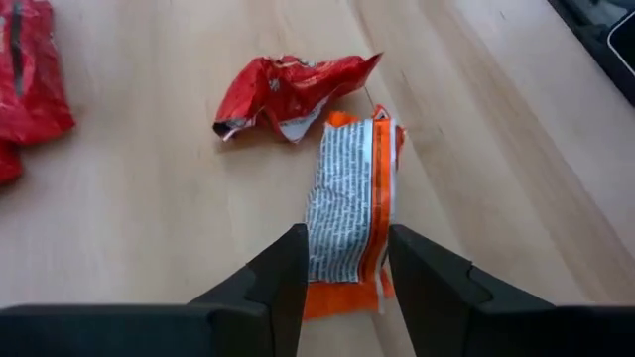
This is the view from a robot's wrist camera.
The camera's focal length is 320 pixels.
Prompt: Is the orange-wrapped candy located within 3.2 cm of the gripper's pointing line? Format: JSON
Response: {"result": true}

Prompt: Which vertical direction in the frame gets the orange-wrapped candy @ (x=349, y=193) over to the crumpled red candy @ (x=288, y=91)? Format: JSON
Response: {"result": "up"}

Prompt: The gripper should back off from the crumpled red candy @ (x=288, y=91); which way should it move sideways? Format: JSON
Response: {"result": "right"}

